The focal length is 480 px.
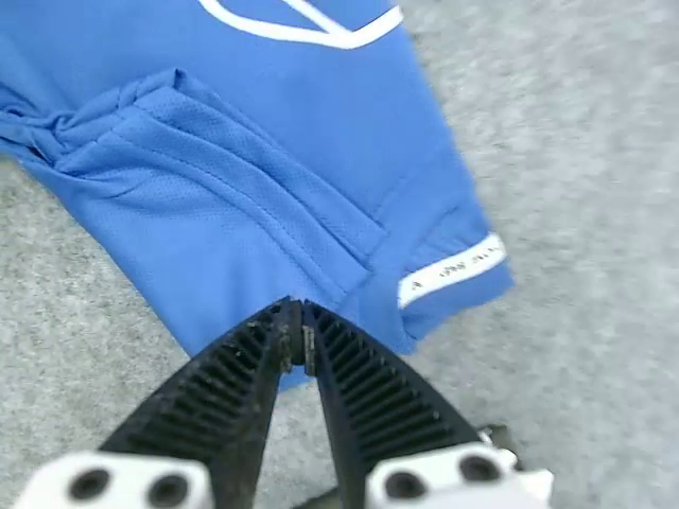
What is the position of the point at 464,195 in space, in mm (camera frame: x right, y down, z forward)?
(56, -23, 204)

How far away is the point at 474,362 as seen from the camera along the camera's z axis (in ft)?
0.777

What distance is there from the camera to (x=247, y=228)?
0.199 meters

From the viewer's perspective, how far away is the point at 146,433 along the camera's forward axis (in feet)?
0.277

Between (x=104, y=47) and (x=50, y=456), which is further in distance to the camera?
(x=50, y=456)

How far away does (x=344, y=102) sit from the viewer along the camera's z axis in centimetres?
19.1

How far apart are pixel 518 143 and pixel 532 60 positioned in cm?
3.2

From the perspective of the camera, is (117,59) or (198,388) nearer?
(198,388)

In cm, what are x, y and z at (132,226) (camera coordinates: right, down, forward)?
(-7.8, -0.9, 18.7)

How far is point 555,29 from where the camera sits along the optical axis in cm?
18.6

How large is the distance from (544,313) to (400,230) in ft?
0.282

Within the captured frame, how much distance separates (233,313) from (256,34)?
10.9 centimetres

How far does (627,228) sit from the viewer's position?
0.722 feet

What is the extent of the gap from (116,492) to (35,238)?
0.156 meters

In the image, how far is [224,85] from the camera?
184 mm

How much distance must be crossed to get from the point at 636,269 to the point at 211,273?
19.5 centimetres

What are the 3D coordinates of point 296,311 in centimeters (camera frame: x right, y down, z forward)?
(-1.0, 1.7, 12.9)

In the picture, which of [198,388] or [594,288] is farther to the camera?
[594,288]

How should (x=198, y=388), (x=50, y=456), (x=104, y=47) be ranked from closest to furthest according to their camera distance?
(x=198, y=388) → (x=104, y=47) → (x=50, y=456)

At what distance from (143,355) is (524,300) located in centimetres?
17.6

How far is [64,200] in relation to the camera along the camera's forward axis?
183 mm

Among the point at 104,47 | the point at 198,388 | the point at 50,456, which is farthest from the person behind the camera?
the point at 50,456

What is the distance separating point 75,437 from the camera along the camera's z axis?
225mm
